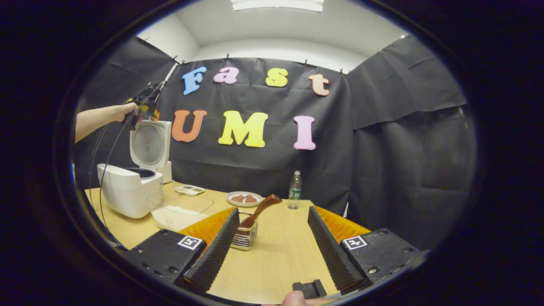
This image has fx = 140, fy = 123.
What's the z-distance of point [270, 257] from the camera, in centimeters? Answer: The camera is 26.8 cm from point [270, 257].
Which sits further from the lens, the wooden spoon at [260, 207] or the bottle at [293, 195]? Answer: Farther: the bottle
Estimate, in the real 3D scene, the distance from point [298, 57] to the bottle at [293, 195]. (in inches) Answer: About 60.5 in.
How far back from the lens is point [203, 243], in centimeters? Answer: Around 6.3 cm.
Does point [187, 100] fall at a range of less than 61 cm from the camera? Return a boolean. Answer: false
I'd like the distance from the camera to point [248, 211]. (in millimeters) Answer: About 578 mm from the camera.
